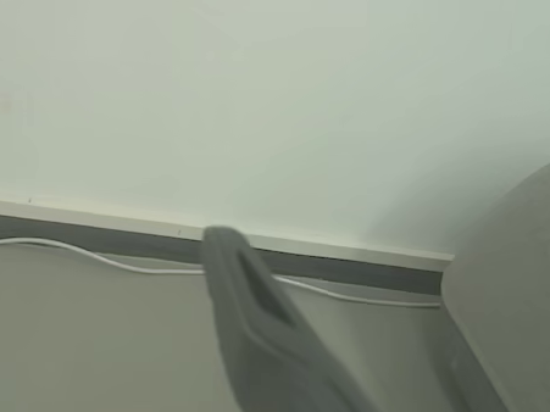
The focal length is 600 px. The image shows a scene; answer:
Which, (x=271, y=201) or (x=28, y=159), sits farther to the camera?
(x=271, y=201)

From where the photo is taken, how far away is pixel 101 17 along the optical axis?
25.57 inches

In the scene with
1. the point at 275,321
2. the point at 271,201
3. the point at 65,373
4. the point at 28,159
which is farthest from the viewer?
the point at 271,201

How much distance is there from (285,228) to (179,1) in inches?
14.76

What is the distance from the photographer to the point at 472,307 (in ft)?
2.51

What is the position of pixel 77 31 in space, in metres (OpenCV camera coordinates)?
(-0.218, -0.202, 0.651)

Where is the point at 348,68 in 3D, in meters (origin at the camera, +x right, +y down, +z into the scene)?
(0.084, -0.163, 0.761)

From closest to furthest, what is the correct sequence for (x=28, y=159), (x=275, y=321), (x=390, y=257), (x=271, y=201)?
(x=275, y=321) → (x=28, y=159) → (x=271, y=201) → (x=390, y=257)

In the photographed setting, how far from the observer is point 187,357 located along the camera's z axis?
0.75 metres

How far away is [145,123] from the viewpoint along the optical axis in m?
0.75

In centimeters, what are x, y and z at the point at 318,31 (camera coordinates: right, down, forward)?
(4.8, -20.0, 72.1)

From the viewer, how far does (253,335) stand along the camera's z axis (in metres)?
0.09

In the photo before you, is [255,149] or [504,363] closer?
[504,363]

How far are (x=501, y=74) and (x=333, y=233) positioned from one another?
29.2cm

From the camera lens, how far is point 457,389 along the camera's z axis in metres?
0.87

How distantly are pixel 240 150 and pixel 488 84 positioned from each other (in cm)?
30.2

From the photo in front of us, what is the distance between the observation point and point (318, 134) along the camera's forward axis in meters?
0.81

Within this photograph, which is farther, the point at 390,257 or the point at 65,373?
the point at 390,257

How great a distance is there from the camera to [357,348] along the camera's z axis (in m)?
0.87

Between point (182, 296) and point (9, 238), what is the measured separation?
0.26 m

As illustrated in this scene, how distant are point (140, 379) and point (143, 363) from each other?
24 mm

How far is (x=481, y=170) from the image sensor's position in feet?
2.96

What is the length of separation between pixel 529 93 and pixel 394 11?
0.717 ft
